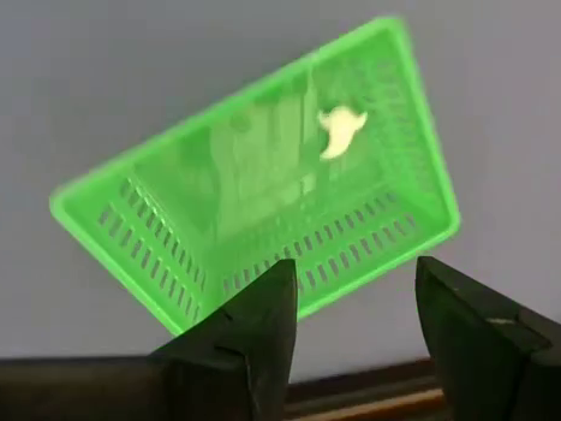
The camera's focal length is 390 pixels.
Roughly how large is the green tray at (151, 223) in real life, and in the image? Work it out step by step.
Physical span: about 15.0 cm
Edge pixels: (123, 285), (431, 118)
Apparent span = sqrt((431 - 123)^2 + (285 - 118)^2) = 350 px
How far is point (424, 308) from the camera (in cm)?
9.7
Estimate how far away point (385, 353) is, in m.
0.32
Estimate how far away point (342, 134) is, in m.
0.21
